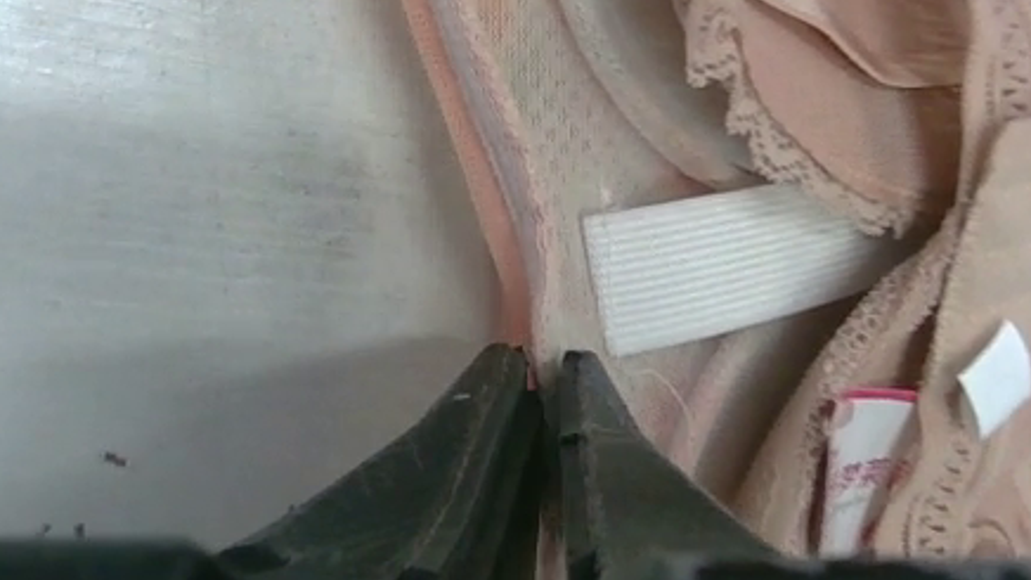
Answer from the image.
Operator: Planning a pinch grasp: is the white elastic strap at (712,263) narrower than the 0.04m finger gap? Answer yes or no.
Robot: yes
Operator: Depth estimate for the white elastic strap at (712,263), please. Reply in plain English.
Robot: Depth: 0.169m.
